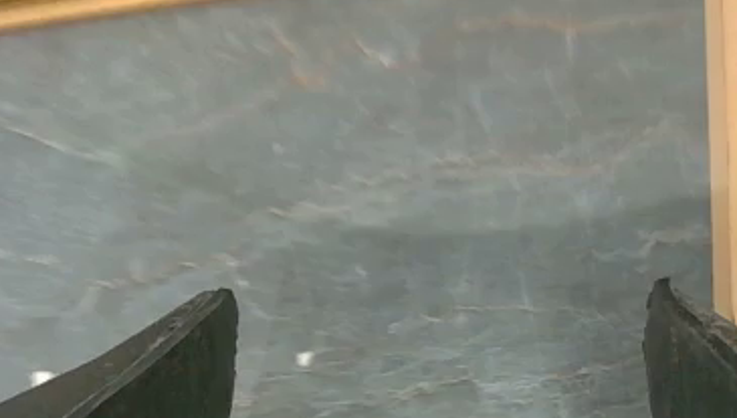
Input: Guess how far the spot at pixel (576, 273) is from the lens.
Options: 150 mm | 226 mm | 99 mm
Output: 226 mm
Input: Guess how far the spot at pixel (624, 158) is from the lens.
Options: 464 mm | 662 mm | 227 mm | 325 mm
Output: 227 mm
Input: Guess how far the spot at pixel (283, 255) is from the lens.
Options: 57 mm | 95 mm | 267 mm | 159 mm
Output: 267 mm
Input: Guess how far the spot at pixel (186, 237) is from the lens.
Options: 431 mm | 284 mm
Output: 284 mm
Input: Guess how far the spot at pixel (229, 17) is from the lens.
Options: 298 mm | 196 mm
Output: 298 mm
